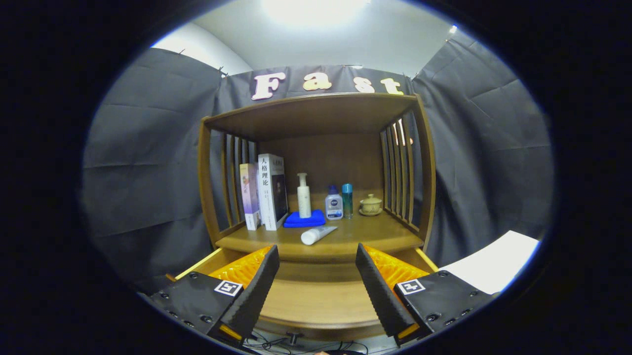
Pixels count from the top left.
> Give me the difference in range between the surface at (367, 192) and the surface at (324, 254), the first being farther.
Roughly 0.297 metres
> Give me the difference in range between the surface at (407, 182) and the tube at pixel (317, 234), the first being farther.
Roughly 0.071 metres
> Give me the difference in range between the surface at (194, 194) and the counter at pixel (345, 236), the first being farther.
Roughly 0.343 metres
> Give me the difference in range between the surface at (306, 153) and the surface at (261, 219), the first being farther.
Roughly 0.116 metres
